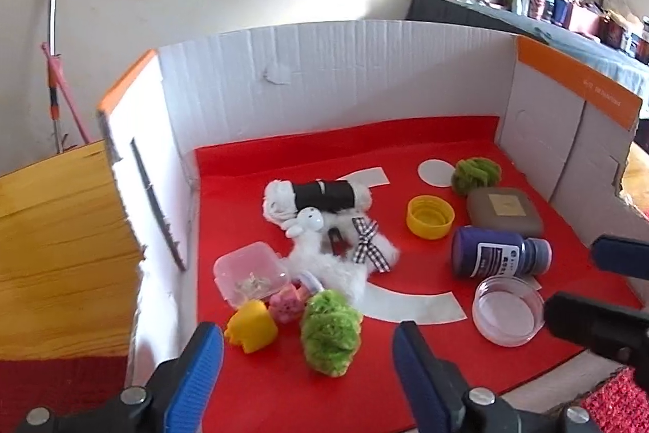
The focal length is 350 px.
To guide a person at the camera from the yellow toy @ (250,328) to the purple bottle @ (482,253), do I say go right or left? Right
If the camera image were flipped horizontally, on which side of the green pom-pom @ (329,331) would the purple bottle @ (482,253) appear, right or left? Left
